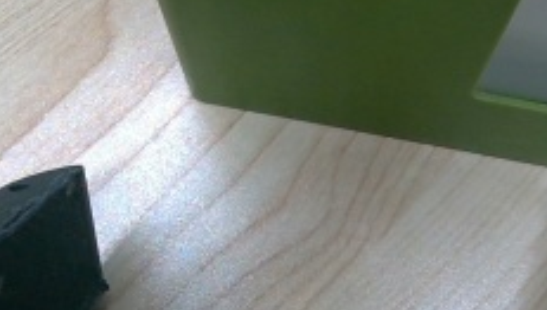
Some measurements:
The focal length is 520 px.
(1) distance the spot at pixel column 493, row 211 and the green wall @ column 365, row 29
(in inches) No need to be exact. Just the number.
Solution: 2
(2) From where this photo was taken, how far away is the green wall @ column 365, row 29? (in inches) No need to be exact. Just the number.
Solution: 3
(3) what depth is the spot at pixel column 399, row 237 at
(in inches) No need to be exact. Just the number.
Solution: 4
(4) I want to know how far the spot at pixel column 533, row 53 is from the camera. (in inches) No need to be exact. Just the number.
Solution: 3
